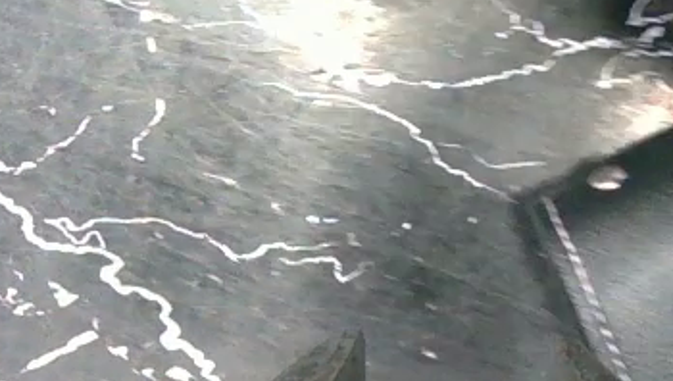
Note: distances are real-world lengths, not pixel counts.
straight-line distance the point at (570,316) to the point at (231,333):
7.2 centimetres.
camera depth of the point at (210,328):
18.2 centimetres.
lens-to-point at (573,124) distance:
16.3 centimetres.
